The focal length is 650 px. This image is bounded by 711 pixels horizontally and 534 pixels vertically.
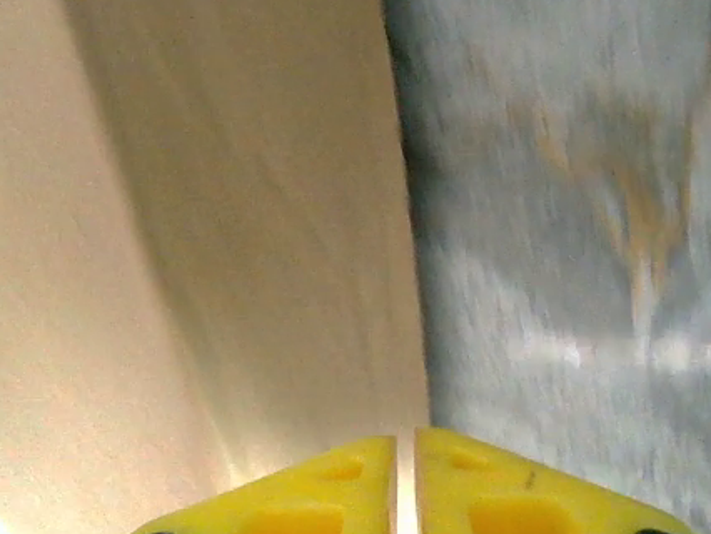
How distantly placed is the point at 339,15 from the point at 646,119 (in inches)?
1.99

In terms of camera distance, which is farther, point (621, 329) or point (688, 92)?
point (621, 329)

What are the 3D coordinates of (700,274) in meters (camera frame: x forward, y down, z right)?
(0.103, 0.001, 0.056)

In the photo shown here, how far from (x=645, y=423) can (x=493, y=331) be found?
34 mm

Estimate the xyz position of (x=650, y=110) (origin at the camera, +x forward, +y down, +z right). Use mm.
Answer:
(95, -24, 45)

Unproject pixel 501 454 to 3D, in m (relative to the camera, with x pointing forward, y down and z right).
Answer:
(0.082, 0.023, 0.018)

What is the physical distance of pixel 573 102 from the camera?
0.102m

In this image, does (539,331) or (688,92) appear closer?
(688,92)

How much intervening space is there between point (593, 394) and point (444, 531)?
74 millimetres

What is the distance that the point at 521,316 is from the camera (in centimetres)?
13.0

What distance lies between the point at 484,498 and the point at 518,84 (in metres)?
0.066

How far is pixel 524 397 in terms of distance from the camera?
14.1cm

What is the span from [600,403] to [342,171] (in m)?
0.069

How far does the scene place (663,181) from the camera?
0.099m

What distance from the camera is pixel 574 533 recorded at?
0.066m

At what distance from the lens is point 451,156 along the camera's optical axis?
121mm

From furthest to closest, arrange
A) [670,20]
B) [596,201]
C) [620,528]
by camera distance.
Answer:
[596,201], [670,20], [620,528]

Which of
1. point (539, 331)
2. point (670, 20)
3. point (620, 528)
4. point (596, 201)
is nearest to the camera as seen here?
point (620, 528)

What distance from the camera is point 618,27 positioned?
0.301 ft

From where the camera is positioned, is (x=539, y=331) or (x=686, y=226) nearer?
(x=686, y=226)

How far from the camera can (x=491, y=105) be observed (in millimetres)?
111

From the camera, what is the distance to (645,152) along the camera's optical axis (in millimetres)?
99

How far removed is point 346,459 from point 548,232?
0.189ft
